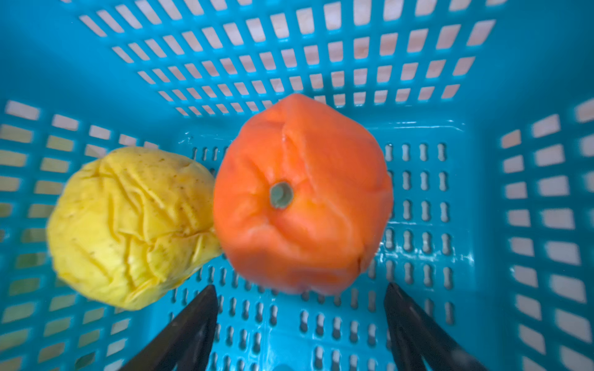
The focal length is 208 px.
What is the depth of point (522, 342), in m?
0.084
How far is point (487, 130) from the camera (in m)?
0.100
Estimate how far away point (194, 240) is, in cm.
9.8
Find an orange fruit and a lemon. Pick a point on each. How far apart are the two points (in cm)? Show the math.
Orange fruit: at (302, 198), depth ≈ 6.1 cm
Lemon: at (128, 225), depth ≈ 8.2 cm
Difference in the image plane ≈ 7.0 cm
Depth difference = 8.2 - 6.1 = 2.1 cm
Distance = √(difference in the image plane² + depth difference²) = √(7.0² + 2.1²) = 7.3 cm
